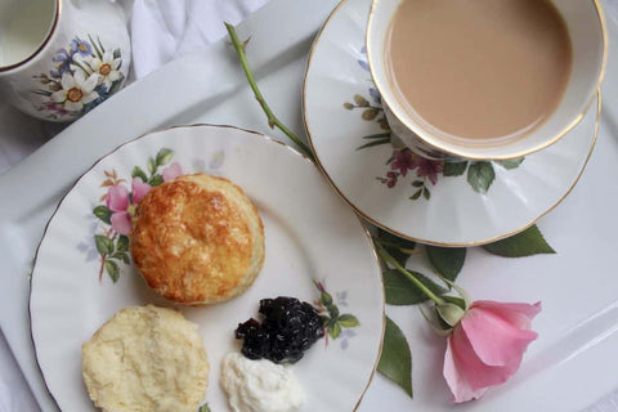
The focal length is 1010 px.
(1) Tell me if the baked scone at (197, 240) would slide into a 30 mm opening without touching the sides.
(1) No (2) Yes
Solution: 1
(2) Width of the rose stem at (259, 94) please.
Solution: 3 mm.
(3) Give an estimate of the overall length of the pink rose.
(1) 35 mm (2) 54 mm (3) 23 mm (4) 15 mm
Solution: 2
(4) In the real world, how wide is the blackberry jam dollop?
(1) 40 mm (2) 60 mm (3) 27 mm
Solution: 1
